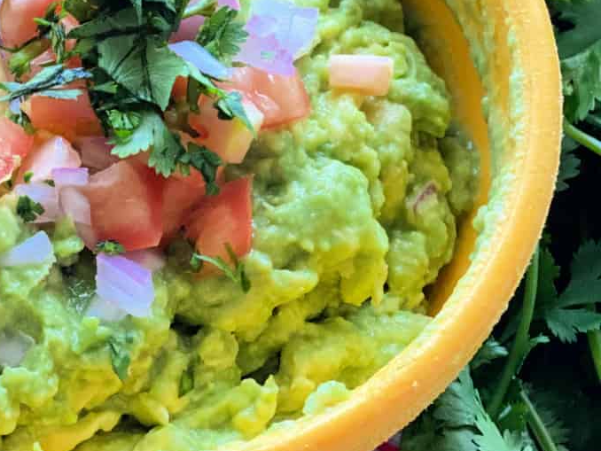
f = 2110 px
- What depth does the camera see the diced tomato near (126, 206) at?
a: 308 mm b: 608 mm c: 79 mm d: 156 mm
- a: 308 mm
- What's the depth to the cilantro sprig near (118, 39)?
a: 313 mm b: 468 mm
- a: 313 mm
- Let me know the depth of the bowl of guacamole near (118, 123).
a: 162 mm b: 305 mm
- b: 305 mm
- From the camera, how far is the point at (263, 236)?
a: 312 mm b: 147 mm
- a: 312 mm
